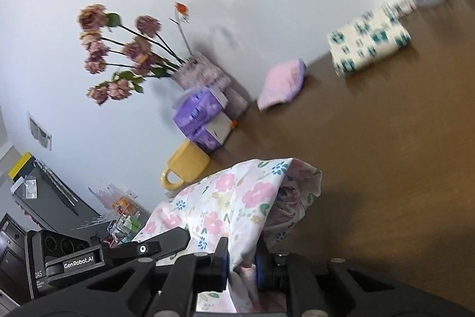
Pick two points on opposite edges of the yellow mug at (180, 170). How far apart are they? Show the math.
Real size ~ 14.4 cm
Endpoints: (165, 188), (200, 149)
Size in pixels = sqrt((200 - 165)**2 + (188 - 149)**2) = 52 px
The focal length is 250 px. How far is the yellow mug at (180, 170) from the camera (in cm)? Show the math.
Depth = focal length * real size / size in pixels = 250 * 14.4 / 52 = 69.2 cm
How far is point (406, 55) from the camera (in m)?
0.306
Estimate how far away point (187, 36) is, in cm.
72.6
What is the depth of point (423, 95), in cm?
23.0
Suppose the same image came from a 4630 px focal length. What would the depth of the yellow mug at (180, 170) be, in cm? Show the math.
Depth = focal length * real size / size in pixels = 4630 * 14.4 / 52 = 1282.2 cm
